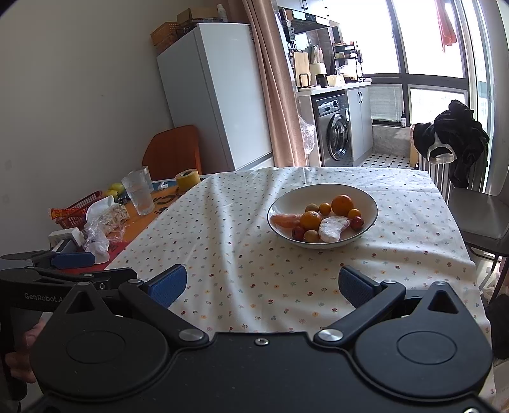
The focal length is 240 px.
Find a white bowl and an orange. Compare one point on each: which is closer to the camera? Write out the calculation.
White bowl: at (294, 201), depth ≈ 49.3 cm
Orange: at (342, 204), depth ≈ 42.6 cm
Comparison: 42.6 < 49.3
Closer: orange
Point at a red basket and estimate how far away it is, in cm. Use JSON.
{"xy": [76, 218], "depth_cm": 63.0}
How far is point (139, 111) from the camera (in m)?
1.286
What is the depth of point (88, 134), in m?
1.073
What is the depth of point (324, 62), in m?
2.451
